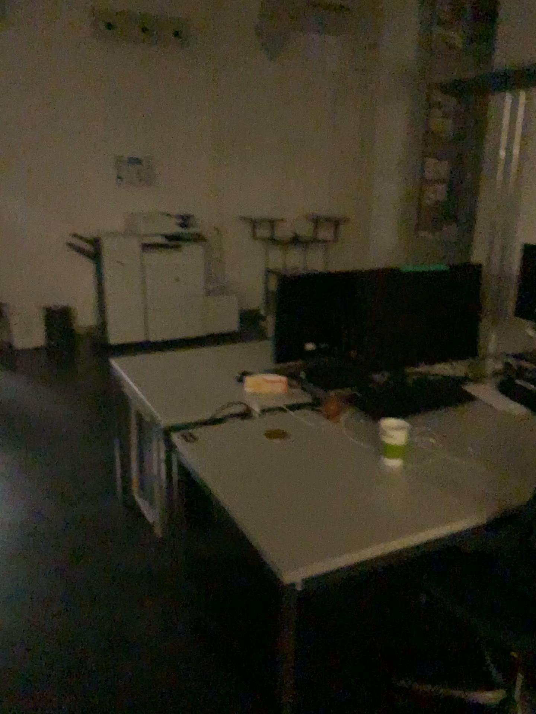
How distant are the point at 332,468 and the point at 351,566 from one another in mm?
406

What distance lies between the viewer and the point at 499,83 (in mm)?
2305

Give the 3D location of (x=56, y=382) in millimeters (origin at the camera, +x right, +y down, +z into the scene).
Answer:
(-1670, 261, 4750)

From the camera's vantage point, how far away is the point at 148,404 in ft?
7.77

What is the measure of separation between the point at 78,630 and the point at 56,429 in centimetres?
180

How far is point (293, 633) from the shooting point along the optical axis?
2.00 meters

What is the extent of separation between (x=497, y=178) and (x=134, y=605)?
3072mm

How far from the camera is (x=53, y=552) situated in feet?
8.29

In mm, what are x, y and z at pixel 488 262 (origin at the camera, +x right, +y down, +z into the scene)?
(1350, -530, 3656)

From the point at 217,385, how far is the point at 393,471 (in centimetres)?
91

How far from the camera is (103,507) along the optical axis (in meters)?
2.87

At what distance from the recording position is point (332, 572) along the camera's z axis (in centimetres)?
145

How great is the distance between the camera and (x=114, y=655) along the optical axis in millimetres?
1994

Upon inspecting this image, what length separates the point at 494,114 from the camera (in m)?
3.63

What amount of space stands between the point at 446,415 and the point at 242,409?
0.72 m

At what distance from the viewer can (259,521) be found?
1.48 metres

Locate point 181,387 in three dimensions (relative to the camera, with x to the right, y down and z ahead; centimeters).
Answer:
(-34, 16, 242)

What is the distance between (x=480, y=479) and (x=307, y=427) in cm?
58
